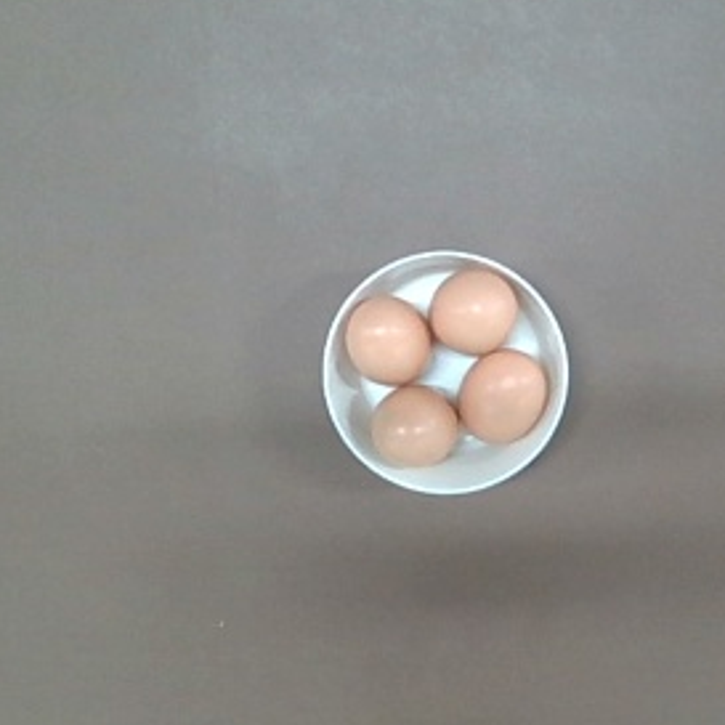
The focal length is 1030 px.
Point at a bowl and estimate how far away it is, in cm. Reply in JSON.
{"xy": [479, 466], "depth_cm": 51.7}
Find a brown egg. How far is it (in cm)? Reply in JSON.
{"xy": [503, 399], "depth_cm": 49.5}
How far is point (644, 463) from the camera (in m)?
0.547
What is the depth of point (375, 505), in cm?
56.0
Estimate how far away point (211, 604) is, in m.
0.577
